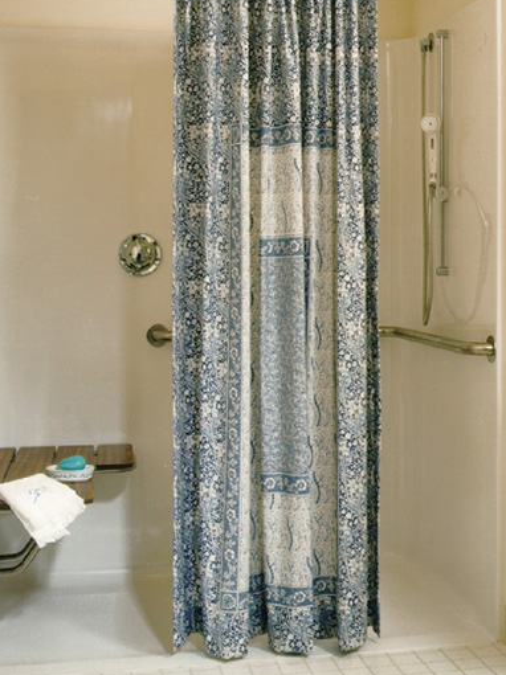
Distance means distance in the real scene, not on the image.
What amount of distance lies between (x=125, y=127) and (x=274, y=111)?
2.79 ft

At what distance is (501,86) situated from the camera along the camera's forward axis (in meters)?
2.87

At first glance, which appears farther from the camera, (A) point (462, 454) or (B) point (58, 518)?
(A) point (462, 454)

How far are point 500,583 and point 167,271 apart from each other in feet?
4.77

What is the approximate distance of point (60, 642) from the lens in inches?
118

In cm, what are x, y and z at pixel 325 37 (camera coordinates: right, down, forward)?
(19, -79, 280)

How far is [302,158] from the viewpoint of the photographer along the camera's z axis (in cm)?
280

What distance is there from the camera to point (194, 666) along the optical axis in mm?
2806

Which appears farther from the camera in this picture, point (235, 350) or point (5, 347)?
point (5, 347)

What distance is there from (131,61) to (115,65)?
5cm

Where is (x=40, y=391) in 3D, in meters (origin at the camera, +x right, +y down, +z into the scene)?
(-0.69, 0.17, 3.51)

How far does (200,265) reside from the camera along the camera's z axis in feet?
9.20

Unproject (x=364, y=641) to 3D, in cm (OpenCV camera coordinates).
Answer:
(31, 83, 290)

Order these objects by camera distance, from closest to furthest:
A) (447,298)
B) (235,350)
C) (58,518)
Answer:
(58,518), (235,350), (447,298)

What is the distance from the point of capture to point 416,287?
11.8ft

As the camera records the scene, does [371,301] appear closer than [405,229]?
Yes

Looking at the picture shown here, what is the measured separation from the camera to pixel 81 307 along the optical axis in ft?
11.5

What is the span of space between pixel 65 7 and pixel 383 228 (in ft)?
4.21

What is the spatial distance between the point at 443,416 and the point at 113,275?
1.16 m

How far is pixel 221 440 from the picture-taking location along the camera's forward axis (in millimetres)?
2812

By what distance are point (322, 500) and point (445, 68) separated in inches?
54.3

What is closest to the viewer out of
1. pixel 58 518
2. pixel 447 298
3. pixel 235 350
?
pixel 58 518

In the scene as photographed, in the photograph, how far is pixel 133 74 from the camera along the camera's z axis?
3481 mm
